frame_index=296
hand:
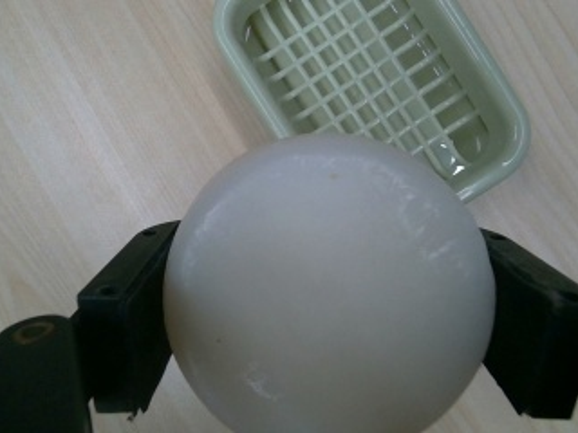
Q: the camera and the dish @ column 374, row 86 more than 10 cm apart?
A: Yes
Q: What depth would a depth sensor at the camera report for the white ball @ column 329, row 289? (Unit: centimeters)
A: Looks like 7.0 cm.
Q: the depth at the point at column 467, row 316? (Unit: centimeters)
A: Approximately 7.5 cm.
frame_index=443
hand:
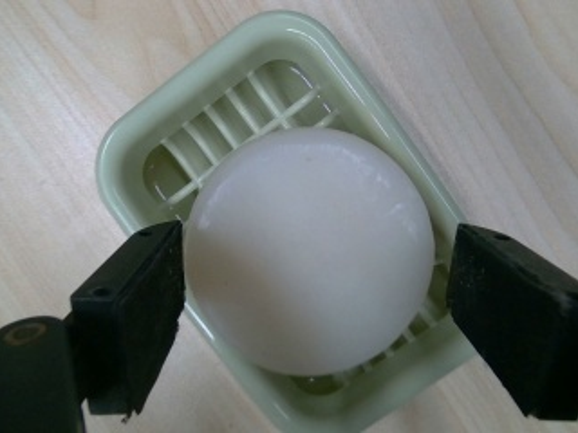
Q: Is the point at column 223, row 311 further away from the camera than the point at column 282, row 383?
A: No
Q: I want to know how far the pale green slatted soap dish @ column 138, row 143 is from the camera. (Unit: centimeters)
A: I'd estimate 11.8 cm.
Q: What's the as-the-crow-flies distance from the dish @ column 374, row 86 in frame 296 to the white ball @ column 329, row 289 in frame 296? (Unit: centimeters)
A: That's roughly 12.4 cm.
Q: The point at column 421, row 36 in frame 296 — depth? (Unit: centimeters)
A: Depth: 16.5 cm.
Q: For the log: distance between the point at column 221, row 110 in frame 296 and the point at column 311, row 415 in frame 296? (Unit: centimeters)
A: 14.6 cm
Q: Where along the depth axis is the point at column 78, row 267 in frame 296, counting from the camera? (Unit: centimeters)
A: It's 18.8 cm away.
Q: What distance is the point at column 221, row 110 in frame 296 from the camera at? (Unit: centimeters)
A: Roughly 18.5 cm from the viewpoint.
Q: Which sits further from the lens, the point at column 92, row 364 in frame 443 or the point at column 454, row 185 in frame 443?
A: The point at column 454, row 185 in frame 443 is further.
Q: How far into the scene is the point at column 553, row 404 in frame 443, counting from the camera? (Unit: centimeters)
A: It's roughly 6.9 cm from the lens.
